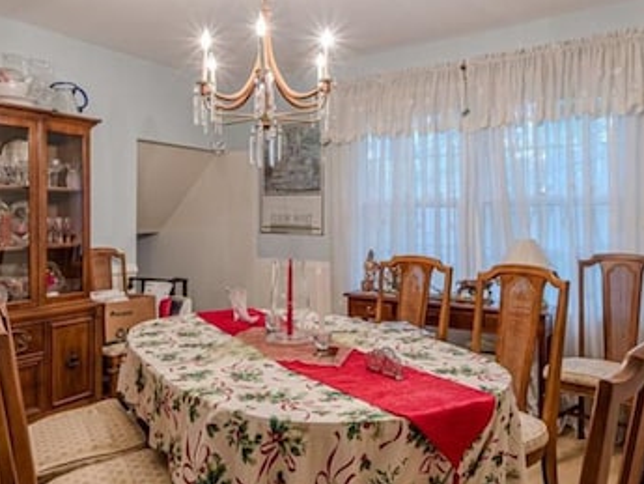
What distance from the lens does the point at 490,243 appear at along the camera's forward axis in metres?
3.65

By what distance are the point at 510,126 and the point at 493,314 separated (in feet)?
3.76

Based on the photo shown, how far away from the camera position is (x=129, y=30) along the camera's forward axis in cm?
335

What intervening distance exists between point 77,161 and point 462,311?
2.36 metres

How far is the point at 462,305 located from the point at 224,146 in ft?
7.71

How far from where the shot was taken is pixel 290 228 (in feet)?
14.6

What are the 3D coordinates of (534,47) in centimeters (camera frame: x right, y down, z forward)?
(123, -114, 348)

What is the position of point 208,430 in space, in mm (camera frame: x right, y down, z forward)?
(-276, 450, 1368)

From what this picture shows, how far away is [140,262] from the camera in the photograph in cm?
524

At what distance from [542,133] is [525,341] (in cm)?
166

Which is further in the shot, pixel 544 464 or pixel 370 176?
pixel 370 176

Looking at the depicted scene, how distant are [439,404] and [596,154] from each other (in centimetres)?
240

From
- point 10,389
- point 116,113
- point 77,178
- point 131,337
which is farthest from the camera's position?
point 116,113

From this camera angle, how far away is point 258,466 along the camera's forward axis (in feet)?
4.34

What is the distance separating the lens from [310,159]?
4360 mm

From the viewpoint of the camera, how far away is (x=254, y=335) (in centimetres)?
212

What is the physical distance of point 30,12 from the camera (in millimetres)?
3019

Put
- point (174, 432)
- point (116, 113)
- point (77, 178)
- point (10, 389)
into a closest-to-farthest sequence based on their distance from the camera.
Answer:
point (10, 389) < point (174, 432) < point (77, 178) < point (116, 113)

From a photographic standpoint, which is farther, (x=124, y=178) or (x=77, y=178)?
(x=124, y=178)

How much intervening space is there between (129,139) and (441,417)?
3129mm

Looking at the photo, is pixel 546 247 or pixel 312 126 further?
pixel 312 126

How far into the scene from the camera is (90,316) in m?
3.17

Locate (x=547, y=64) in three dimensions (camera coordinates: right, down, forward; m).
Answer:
(1.28, -1.02, 3.43)
